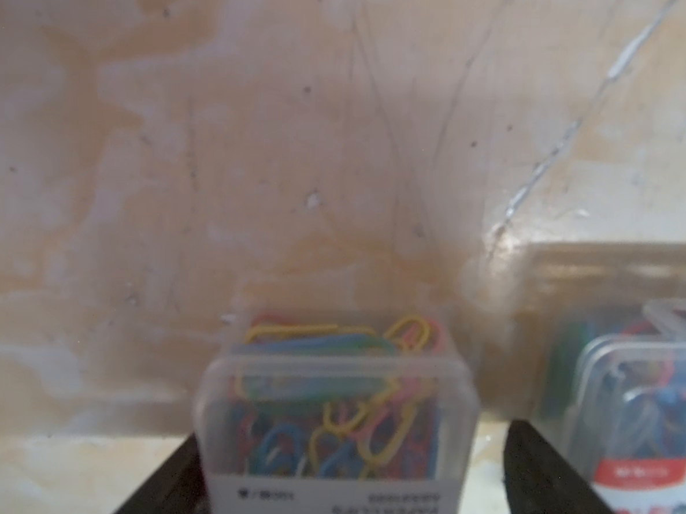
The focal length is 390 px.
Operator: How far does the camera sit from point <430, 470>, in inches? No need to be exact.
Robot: 3 in
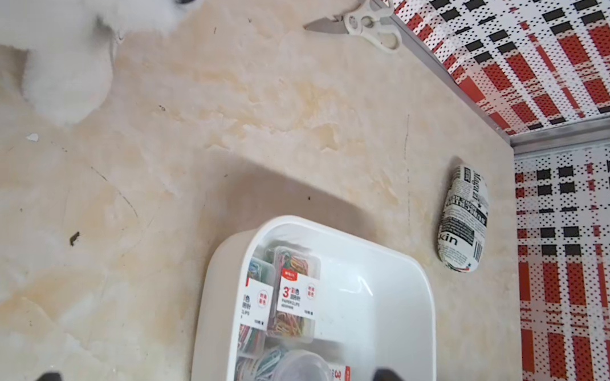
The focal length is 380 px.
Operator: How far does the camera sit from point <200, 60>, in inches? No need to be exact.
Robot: 13 in
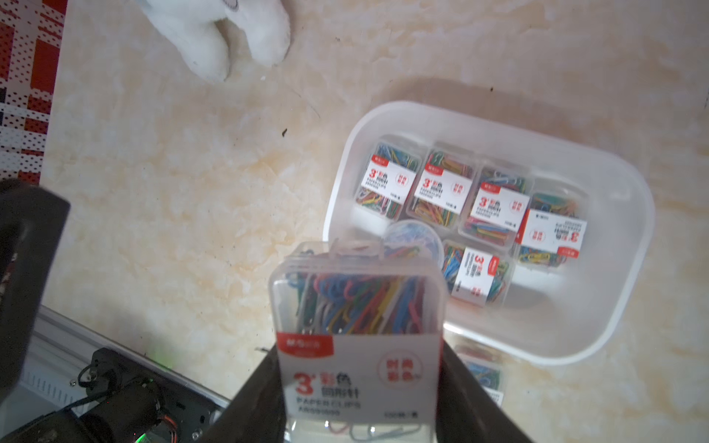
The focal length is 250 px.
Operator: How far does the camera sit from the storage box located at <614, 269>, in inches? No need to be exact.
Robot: 8 in
